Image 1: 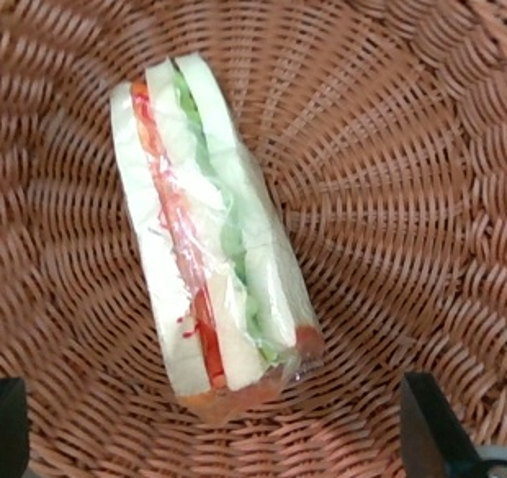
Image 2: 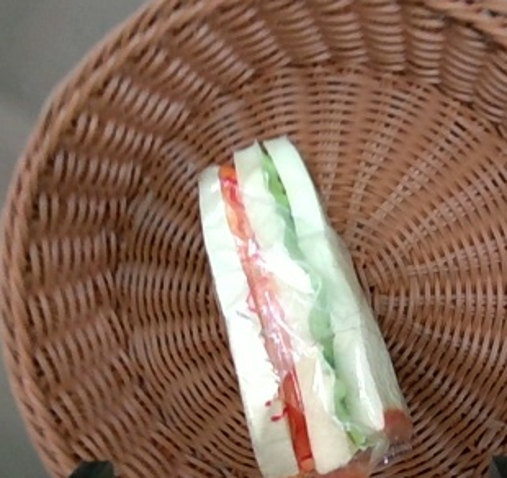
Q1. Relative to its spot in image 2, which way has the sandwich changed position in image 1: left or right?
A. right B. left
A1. B.

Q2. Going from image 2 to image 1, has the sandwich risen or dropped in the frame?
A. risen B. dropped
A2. A.

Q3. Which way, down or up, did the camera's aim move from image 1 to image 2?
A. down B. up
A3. B.

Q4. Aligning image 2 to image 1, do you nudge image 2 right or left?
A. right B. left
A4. B.

